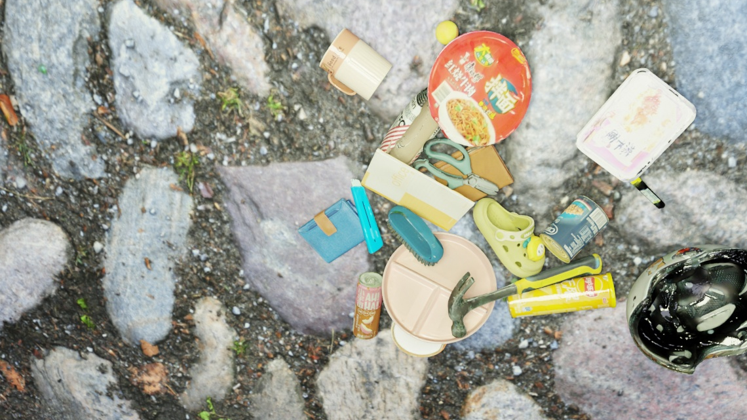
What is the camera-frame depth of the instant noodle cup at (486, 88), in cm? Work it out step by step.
Edges: (479, 30), (479, 146)
True span across the line of sight: about 20.2 cm
Apparent span = 146 - 30 = 116 px
Focal length: about 600 px
Depth = focal length * true span / apparent span = 600 * 20.2 / 116 = 104.5 cm
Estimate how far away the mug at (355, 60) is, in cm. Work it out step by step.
Edges: (327, 48), (379, 86)
True span across the line of sight: about 11.5 cm
Apparent span = sqrt((379 - 327)^2 + (86 - 48)^2) = 64 px
Depth = focal length * true span / apparent span = 600 * 11.5 / 64 = 107.8 cm
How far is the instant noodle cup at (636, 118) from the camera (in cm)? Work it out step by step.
Edges: (671, 86), (600, 166)
True span across the line of sight: about 18.8 cm
Apparent span = sqrt((671 - 600)^2 + (166 - 86)^2) = 107 px
Depth = focal length * true span / apparent span = 600 * 18.8 / 107 = 105.4 cm
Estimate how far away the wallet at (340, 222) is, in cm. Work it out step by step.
Edges: (306, 241), (355, 208)
True span across the line of sight: about 12.5 cm
Apparent span = sqrt((355 - 306)^2 + (241 - 208)^2) = 59 px
Depth = focal length * true span / apparent span = 600 * 12.5 / 59 = 127.1 cm
